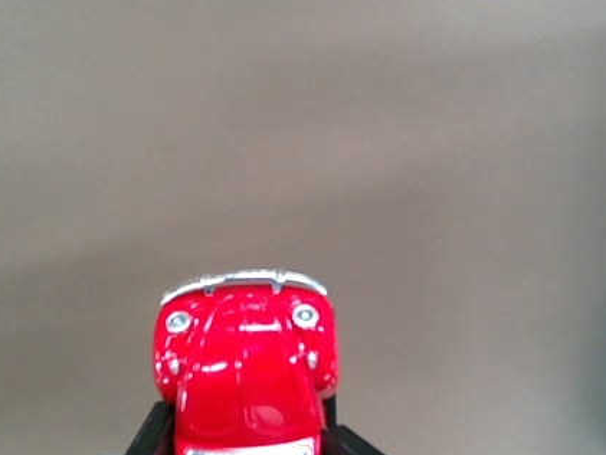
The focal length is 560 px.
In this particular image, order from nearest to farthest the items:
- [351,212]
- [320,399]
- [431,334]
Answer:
[320,399], [351,212], [431,334]

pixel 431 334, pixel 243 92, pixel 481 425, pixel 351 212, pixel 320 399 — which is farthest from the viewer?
pixel 481 425

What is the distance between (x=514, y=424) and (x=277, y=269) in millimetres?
172

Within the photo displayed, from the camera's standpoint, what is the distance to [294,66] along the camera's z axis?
0.232 meters

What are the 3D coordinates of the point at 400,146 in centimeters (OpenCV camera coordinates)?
(4.4, -3.7, 25.2)

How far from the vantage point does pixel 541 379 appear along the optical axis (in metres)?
0.311

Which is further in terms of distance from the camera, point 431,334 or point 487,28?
point 431,334

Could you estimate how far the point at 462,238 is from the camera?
0.273 meters

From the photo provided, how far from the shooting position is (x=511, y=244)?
0.917ft

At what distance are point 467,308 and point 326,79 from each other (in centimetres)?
13.8

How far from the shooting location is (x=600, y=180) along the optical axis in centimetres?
27.6

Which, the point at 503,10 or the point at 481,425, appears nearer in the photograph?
the point at 503,10

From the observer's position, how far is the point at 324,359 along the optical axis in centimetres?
14.2

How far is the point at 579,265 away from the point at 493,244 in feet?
0.174

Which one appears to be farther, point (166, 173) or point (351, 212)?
point (351, 212)

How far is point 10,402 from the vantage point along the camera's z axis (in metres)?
0.258

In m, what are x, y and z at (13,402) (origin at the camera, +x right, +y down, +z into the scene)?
(-0.136, 0.082, 0.258)

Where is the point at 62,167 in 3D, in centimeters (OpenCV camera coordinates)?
(-9.9, -2.5, 22.8)

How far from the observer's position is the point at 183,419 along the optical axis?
5.26 inches

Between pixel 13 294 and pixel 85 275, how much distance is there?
0.106 feet

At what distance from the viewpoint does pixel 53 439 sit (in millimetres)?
268

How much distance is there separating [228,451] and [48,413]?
171 mm

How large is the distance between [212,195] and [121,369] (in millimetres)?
96
